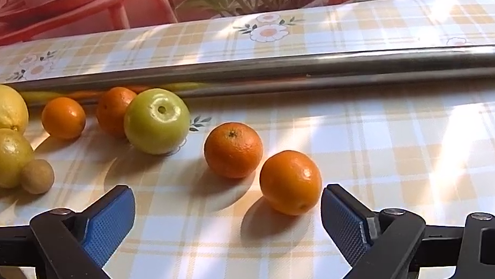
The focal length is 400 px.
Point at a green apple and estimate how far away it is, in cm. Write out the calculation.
Pixel: (158, 115)
Edge pixels: (128, 107), (186, 136)
Size in pixels = sqrt((186 - 128)^2 + (136 - 107)^2) = 65 px
True size ≈ 4.6 cm
Distance = focal length * true size / size in pixels = 400 * 4.6 / 65 = 28.3 cm
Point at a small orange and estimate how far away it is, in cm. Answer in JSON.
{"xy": [62, 118], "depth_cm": 30.7}
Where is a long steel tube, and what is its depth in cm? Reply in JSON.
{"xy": [345, 69], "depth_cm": 29.4}
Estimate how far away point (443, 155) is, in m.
0.238
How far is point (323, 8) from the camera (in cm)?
43.2
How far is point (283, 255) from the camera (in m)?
0.211
